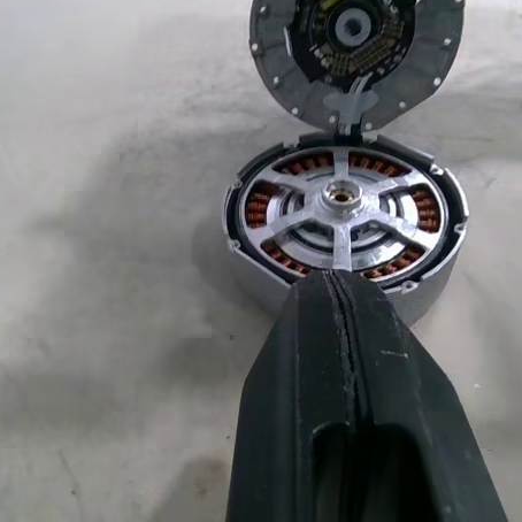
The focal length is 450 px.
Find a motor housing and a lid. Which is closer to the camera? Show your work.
Motor housing: pixel (423, 292), depth ≈ 15.0 cm
Lid: pixel (357, 28), depth ≈ 17.2 cm
Depths: 15.0 < 17.2
Answer: motor housing
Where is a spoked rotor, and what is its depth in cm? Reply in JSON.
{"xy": [339, 197], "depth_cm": 17.2}
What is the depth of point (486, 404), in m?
0.145
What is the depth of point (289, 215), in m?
0.170
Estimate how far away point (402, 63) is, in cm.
17.5
